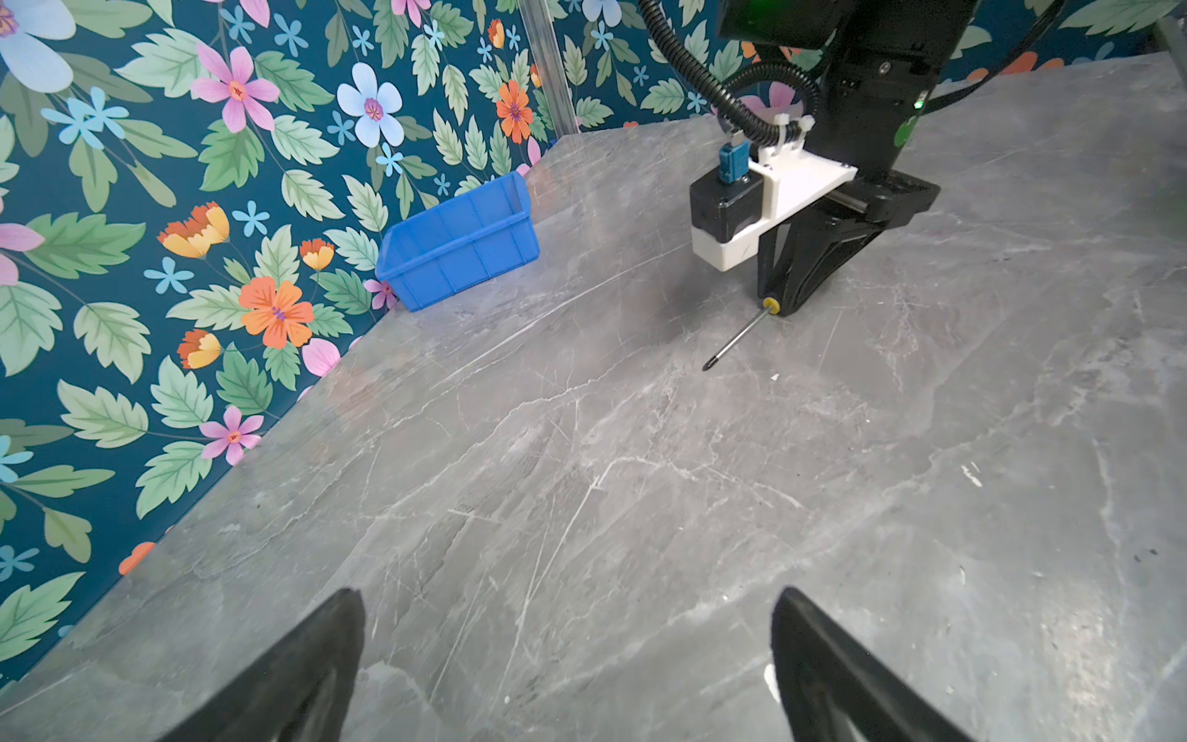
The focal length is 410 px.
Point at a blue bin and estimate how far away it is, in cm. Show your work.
Pixel: (459, 248)
Opposite edges: (380, 279), (530, 213)
Size in the image = √((530 − 380)² + (279 − 213)²) = 164 px
Physical size ≈ 19.4 cm
Distance from the camera = focal length × physical size ÷ size in the image = 410 × 19.4 ÷ 164 = 48.5 cm
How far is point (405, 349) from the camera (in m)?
0.501
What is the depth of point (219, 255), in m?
0.445
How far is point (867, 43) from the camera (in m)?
0.222
